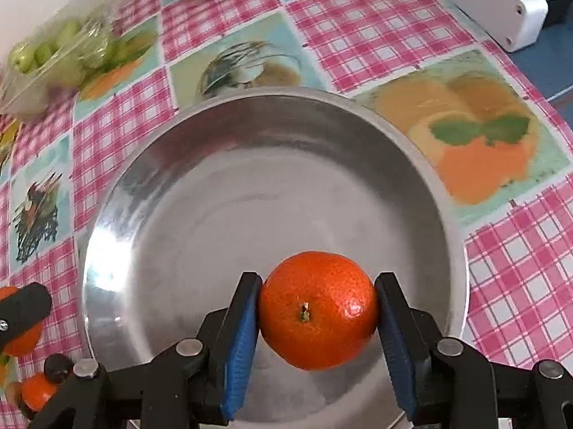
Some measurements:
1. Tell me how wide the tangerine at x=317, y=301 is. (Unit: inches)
1.5 inches
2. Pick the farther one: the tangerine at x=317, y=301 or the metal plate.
The metal plate
